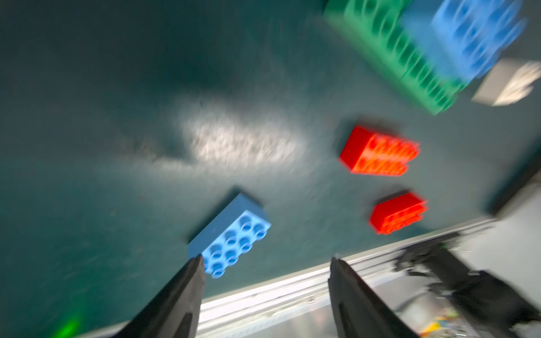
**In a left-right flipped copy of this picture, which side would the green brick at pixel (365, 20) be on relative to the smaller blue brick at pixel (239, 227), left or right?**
left

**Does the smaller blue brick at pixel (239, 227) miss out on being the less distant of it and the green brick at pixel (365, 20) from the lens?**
yes

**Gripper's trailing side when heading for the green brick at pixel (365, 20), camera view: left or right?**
left

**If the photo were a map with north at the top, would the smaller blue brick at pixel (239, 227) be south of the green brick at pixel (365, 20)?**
yes

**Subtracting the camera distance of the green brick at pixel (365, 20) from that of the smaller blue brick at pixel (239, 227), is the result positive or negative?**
positive

